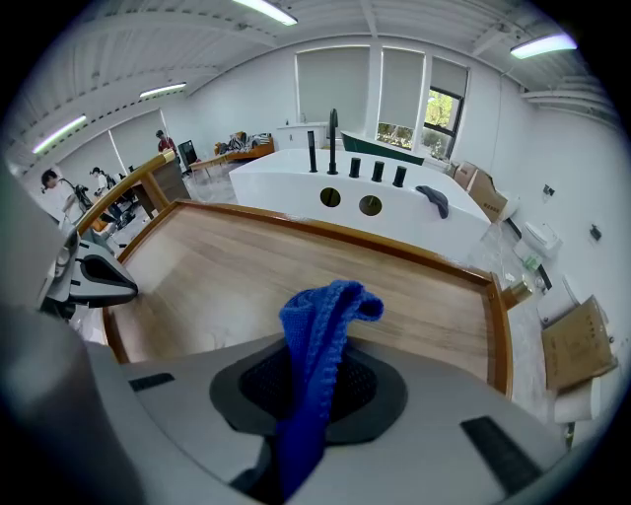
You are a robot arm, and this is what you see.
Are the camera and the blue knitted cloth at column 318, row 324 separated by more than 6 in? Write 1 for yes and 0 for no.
0
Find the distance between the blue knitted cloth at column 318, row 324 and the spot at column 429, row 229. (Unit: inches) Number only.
30.9
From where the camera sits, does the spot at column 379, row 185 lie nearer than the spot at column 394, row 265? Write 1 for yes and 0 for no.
0
